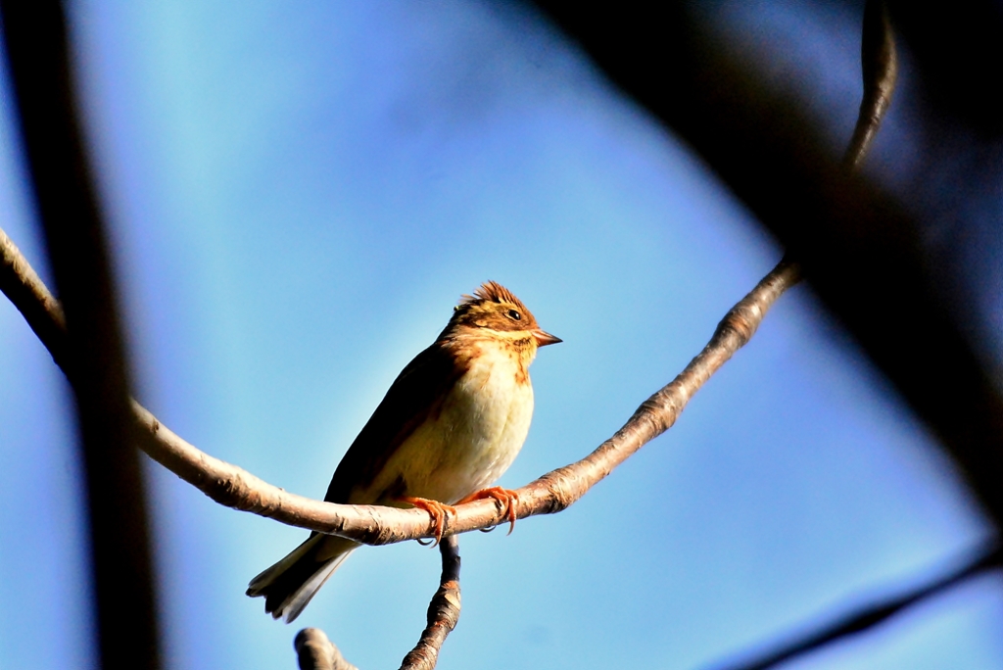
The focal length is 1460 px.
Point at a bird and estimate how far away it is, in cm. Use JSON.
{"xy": [430, 437], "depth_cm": 48.5}
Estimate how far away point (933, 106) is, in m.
0.25
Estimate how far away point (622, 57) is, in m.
0.25
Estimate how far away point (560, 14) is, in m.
0.25
